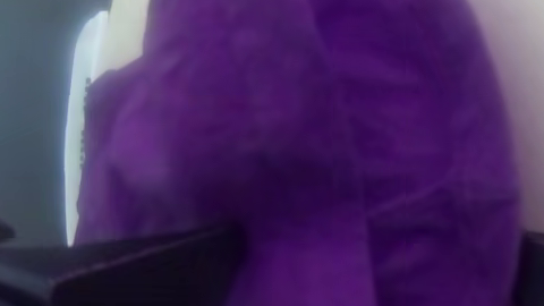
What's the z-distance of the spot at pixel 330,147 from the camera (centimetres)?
9
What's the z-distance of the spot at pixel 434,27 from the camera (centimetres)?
9
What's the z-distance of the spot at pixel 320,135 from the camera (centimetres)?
9
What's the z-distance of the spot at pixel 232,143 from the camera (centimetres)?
10
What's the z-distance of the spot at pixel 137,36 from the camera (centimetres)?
41
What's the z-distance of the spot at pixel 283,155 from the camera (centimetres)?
10
